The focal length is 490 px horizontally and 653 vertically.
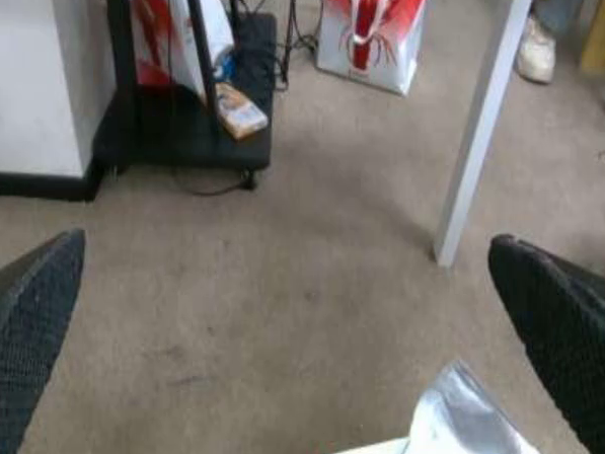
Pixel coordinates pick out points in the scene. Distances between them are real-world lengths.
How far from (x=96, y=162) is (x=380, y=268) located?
0.666 metres

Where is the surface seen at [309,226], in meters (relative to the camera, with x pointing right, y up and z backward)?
(0.014, 0.000, -1.106)

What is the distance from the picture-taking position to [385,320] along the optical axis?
959 mm

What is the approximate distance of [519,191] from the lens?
1.272m

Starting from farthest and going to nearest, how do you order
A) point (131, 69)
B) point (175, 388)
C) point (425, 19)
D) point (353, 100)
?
1. point (425, 19)
2. point (353, 100)
3. point (131, 69)
4. point (175, 388)

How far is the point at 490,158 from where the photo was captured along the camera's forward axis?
134.8 cm

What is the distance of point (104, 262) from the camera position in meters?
0.964

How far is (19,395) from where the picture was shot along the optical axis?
0.079 m

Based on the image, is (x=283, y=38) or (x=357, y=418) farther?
(x=283, y=38)

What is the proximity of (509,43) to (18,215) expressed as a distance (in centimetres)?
99.6

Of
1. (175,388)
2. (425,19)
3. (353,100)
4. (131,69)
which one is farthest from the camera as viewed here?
(425,19)

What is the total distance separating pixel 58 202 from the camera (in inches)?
41.82

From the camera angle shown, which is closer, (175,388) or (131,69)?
(175,388)

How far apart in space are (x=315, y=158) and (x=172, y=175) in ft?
1.193

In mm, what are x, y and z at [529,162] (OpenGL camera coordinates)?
(586, 126, -1356)

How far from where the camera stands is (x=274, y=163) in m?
1.235

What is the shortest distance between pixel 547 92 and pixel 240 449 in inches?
52.51

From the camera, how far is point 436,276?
3.445ft

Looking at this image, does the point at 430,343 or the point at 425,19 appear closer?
the point at 430,343

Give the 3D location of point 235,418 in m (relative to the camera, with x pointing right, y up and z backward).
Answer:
(-0.109, -0.233, -0.792)

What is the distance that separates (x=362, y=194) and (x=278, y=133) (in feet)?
0.901

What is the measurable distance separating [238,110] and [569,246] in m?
0.776

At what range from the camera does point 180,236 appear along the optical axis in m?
1.035
